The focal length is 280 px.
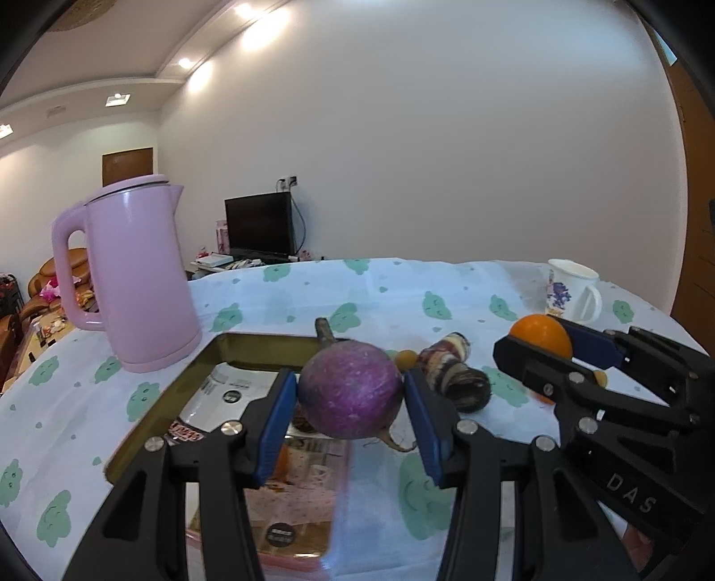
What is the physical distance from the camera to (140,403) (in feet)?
0.684

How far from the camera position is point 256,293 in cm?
40.5

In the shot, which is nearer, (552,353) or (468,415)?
(552,353)

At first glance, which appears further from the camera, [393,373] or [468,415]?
[468,415]

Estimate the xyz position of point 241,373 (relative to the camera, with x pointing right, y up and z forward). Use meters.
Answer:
(-0.117, -0.072, 0.269)

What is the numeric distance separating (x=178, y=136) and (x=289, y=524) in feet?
12.655

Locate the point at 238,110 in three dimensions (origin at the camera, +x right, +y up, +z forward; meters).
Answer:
(-0.979, 1.711, 1.785)

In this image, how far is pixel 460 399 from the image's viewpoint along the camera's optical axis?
0.207m

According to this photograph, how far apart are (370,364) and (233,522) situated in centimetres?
7.9

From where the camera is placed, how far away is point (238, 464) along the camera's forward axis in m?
0.064

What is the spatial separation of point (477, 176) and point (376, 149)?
1.917ft

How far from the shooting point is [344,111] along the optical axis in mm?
1360

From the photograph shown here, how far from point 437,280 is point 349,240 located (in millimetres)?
1284

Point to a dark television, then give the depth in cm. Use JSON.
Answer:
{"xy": [258, 225], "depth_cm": 186.7}

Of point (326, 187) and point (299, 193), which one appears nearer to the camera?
point (326, 187)

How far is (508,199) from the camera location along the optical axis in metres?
1.086

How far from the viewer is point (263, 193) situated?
192.5 cm

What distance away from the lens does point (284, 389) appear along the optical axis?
10.0 centimetres
